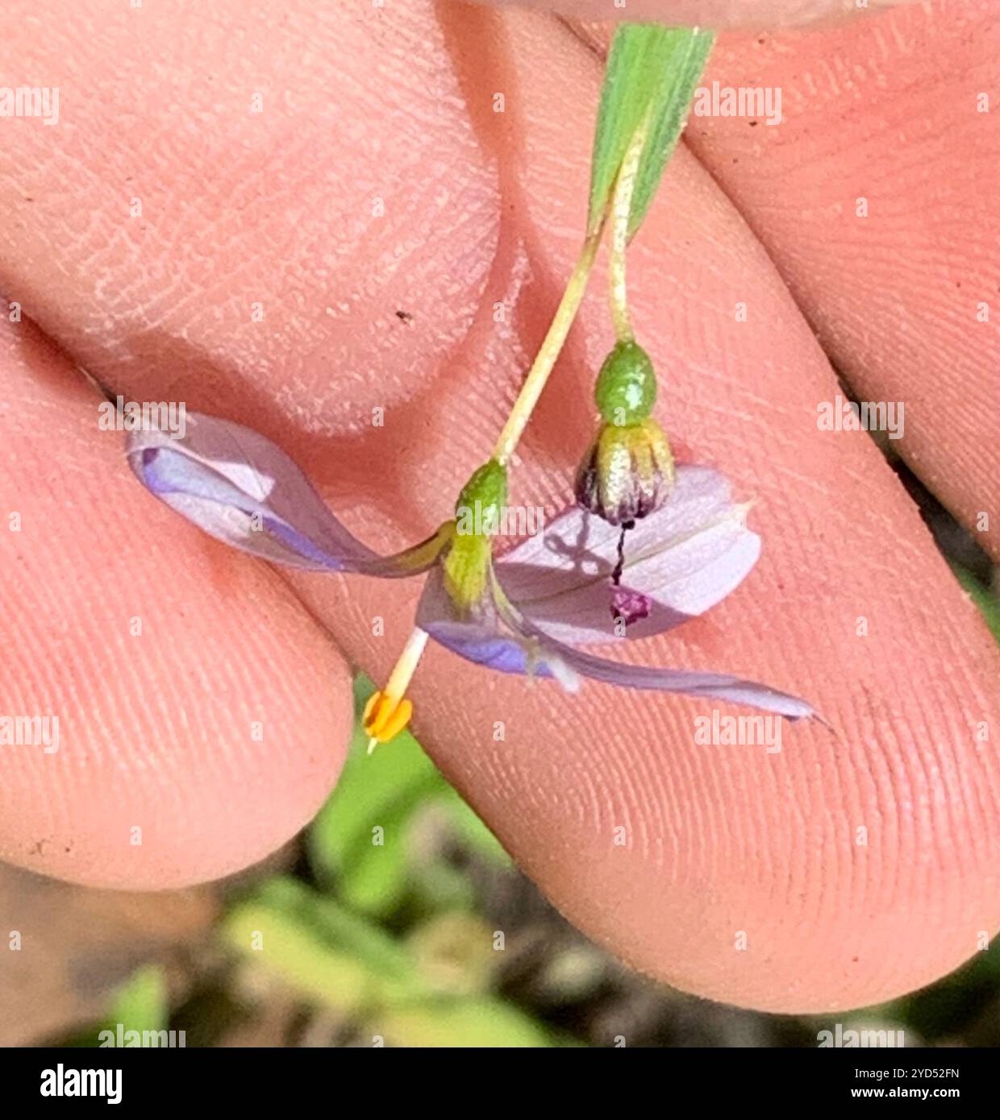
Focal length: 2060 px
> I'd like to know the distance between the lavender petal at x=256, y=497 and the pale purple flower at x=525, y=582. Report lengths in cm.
0.9 centimeters
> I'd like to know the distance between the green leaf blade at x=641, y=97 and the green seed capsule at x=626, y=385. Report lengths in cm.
0.9 centimeters
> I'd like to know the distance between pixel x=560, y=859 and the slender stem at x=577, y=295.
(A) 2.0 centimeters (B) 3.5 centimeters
(B) 3.5 centimeters
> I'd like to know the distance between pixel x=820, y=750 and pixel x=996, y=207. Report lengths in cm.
2.1 centimeters
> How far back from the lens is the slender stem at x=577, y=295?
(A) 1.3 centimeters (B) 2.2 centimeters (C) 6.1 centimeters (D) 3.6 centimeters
(C) 6.1 centimeters
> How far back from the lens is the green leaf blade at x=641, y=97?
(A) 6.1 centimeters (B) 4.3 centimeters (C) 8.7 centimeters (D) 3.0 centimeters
(A) 6.1 centimeters
